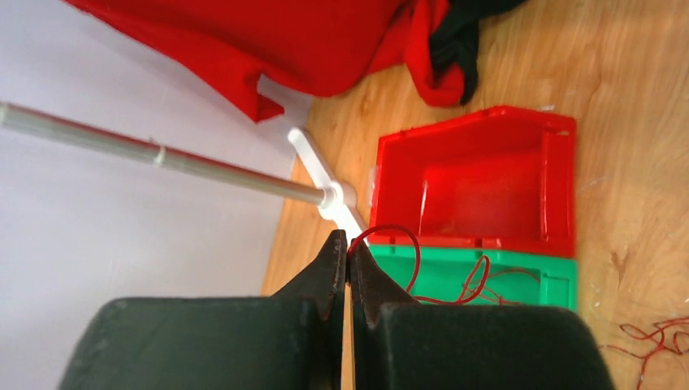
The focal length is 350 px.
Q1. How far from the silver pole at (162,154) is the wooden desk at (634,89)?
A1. 17.1 inches

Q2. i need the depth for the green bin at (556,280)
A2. 10.6 inches

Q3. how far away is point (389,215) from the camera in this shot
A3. 15.0 inches

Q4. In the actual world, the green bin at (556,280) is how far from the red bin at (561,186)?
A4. 3.0 inches

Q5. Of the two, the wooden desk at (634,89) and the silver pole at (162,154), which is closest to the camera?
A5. The wooden desk

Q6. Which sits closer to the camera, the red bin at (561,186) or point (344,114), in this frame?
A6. The red bin at (561,186)

